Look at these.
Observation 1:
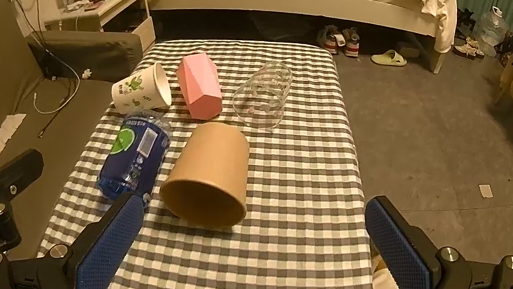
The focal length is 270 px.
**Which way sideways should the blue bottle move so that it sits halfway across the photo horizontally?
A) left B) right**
B

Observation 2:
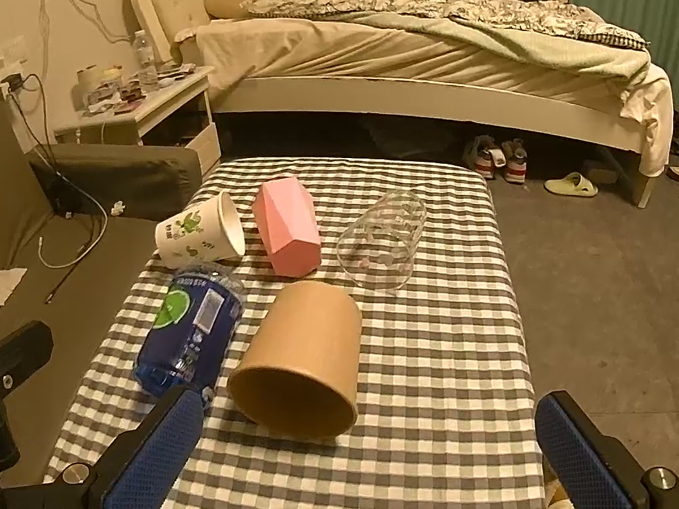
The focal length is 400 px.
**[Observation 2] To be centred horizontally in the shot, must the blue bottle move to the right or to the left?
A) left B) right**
B

